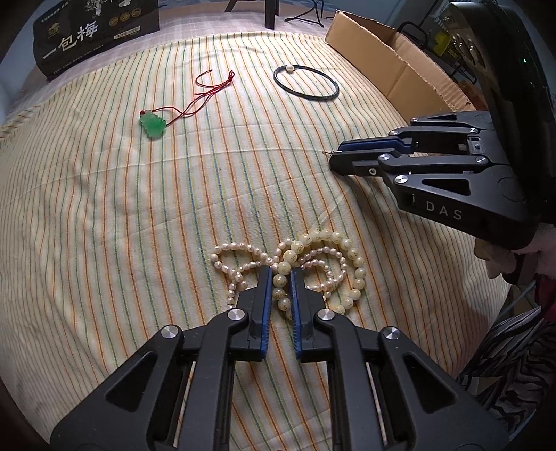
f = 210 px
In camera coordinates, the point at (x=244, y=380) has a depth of 97 millimeters.
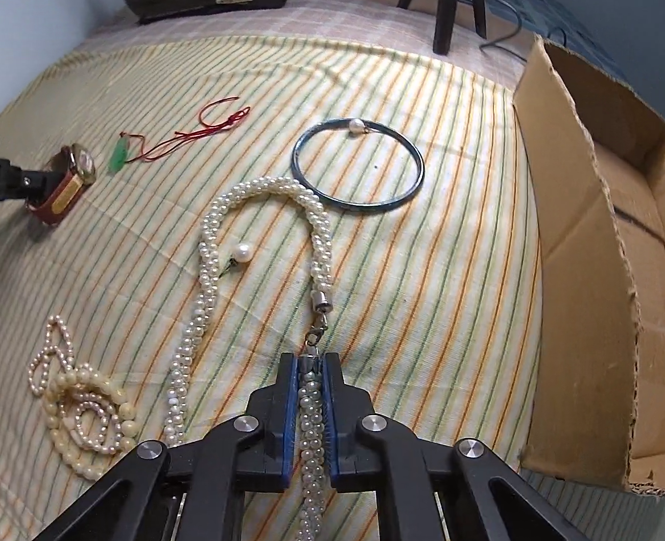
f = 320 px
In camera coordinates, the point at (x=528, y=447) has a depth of 100 millimeters.
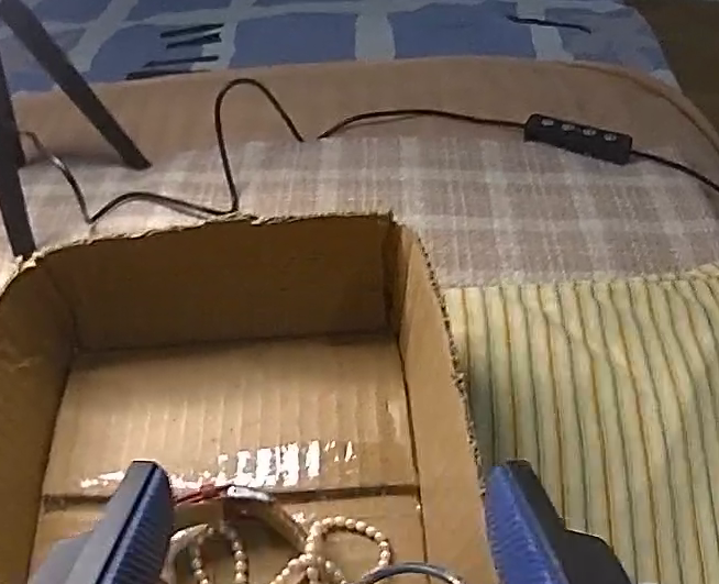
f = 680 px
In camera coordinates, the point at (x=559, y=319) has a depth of 303 millimeters.
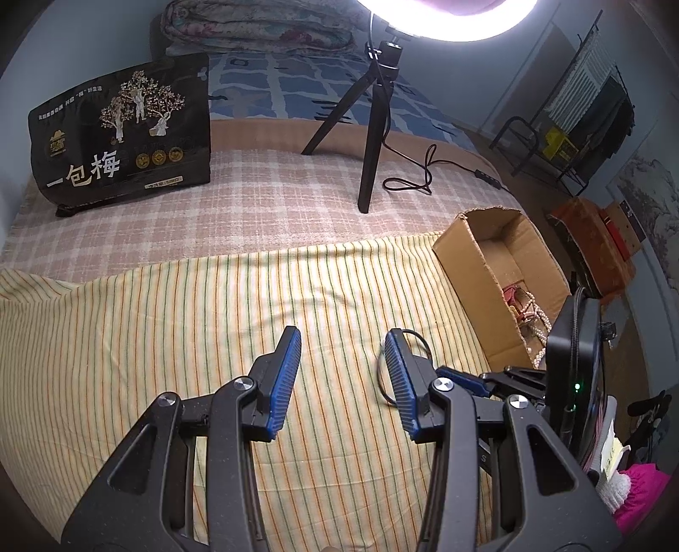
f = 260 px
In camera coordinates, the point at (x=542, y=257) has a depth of 303 millimeters.
